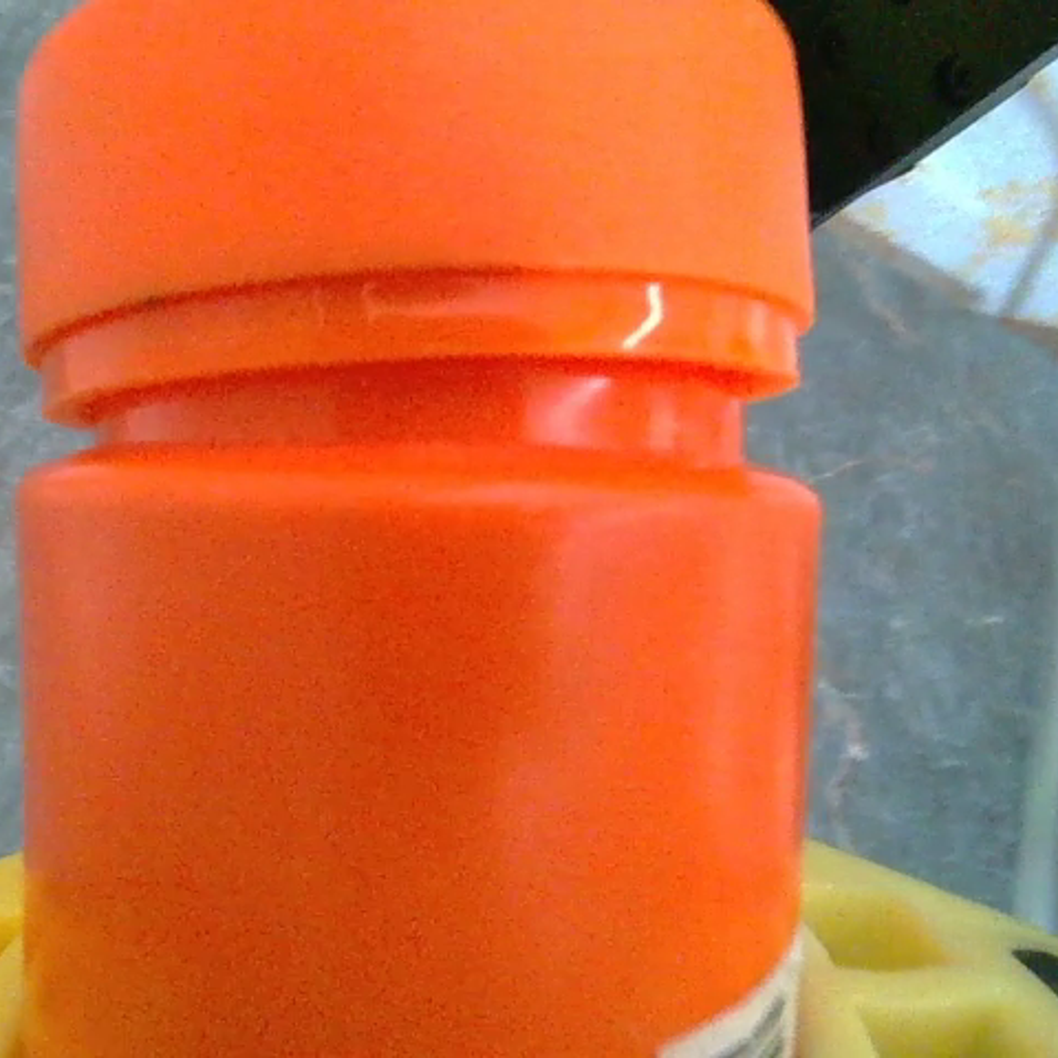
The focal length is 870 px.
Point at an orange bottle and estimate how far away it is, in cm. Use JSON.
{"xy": [415, 574], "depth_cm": 4.6}
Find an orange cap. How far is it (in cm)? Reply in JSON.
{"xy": [214, 144], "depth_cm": 4.8}
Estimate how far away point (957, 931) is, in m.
0.063
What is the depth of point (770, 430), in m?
0.434
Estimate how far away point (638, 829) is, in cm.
5.0
